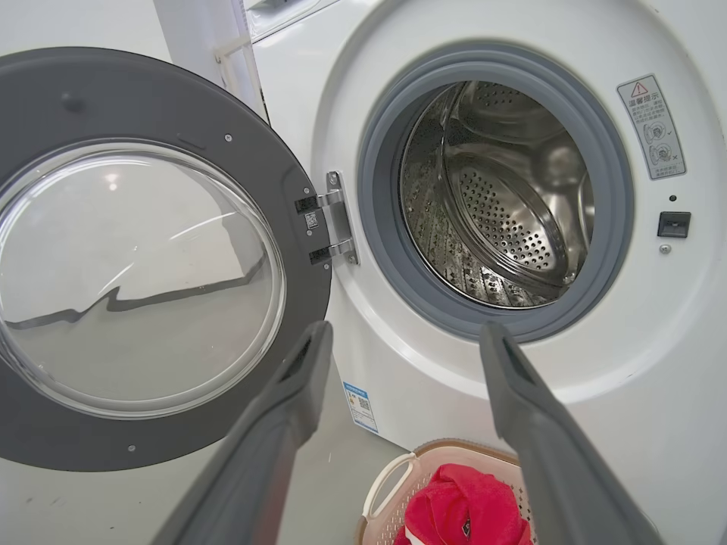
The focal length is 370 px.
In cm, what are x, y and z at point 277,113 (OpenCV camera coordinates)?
(-12.4, -22.7, 53.5)

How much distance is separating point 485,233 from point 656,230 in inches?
17.26

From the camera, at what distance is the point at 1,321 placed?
1.159 feet

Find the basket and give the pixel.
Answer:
[383, 485]

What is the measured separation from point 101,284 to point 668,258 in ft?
1.768

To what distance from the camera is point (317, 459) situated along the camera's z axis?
72.2cm

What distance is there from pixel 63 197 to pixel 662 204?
541 millimetres

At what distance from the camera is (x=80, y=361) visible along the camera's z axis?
1.292 feet

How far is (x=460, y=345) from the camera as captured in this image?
0.505 meters

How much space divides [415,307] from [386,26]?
35.0 cm

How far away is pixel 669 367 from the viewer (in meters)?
0.314

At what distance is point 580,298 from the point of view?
0.363 m

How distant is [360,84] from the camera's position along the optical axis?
440 millimetres

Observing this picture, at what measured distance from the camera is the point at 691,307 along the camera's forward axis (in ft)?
0.958

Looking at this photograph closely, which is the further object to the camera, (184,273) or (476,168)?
(476,168)

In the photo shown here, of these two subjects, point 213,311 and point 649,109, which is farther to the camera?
point 213,311

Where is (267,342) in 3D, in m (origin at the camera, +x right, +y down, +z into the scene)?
(-0.129, 0.095, 0.507)

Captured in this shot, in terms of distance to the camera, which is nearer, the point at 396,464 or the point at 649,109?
the point at 649,109
